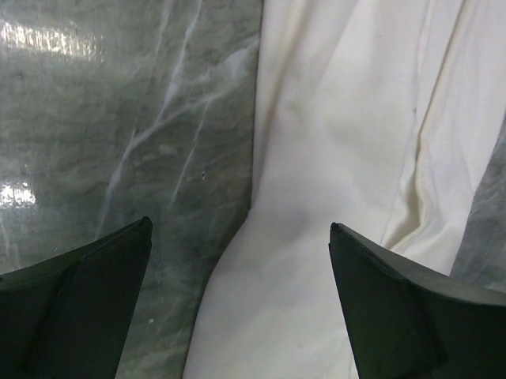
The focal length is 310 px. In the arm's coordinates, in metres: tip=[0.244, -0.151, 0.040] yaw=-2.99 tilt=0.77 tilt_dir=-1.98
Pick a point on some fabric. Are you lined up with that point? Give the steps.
Fabric: pixel (382, 95)
Spot straight below the gripper: (217, 210)
Error right in the picture: about 0.107 m
Error up in the picture: about 0.066 m
Picture right, in the arm's axes = (cos(yaw), sin(yaw)) = (cos(-2.99), sin(-2.99)) = (-0.989, -0.151)
Picture up, in the arm's axes = (-sin(yaw), cos(yaw)) = (0.151, -0.989)
Move = error right * picture right + error up * picture up = 0.107 * (-0.989, -0.151) + 0.066 * (0.151, -0.989) = (-0.096, -0.081) m
Goal = tip + move = (0.244, -0.151) + (-0.096, -0.081) = (0.148, -0.232) m
Distance to move = sqrt((-0.096)^2 + (-0.081)^2) = 0.126 m
Lined up (within 0.02 m)? 0.126 >= 0.02, so no
